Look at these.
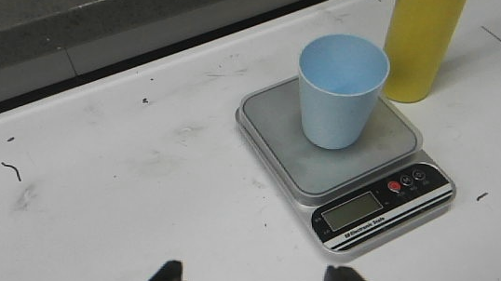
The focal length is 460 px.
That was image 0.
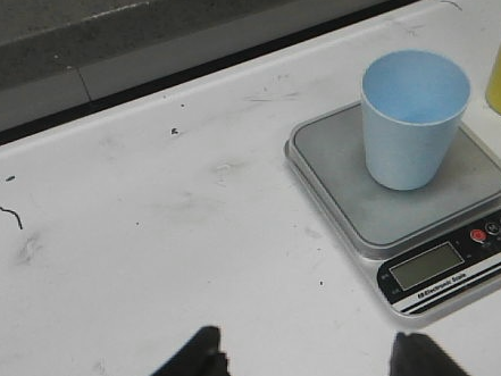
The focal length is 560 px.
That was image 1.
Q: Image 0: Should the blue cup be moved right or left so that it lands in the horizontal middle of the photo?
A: left
